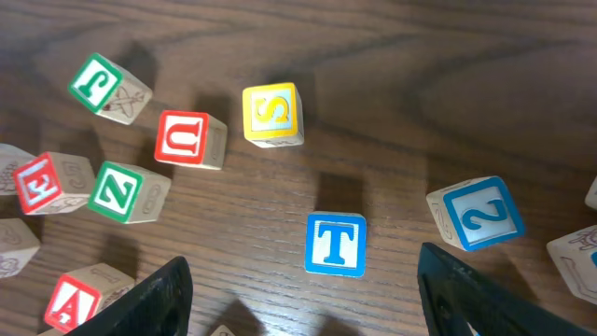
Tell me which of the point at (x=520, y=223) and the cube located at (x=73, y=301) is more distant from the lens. the cube located at (x=73, y=301)
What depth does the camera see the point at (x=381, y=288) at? 17.7cm
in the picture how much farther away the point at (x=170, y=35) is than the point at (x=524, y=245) 4.9cm
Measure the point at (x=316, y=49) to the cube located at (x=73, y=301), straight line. 21.2cm
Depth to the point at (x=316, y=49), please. 20.0cm
